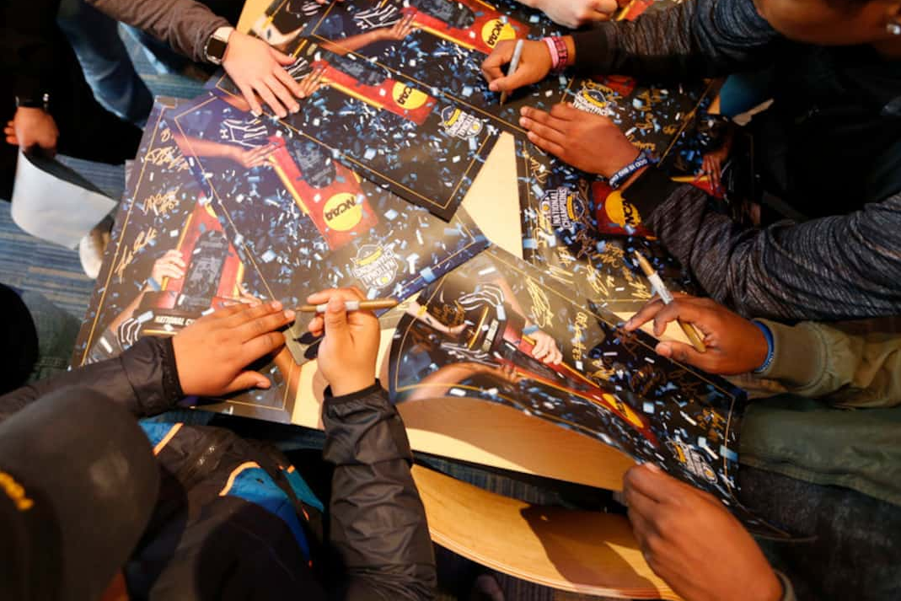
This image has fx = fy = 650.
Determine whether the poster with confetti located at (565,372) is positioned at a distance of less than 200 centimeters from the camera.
Yes.
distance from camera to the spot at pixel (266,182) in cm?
About 93.2 centimeters.
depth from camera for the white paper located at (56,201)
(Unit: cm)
About 118.7 centimeters.
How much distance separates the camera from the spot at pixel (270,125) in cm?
About 97.6 centimeters.
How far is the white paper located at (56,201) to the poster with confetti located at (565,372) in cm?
About 94.1 centimeters.
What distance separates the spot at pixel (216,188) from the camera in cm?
About 92.7 centimeters.
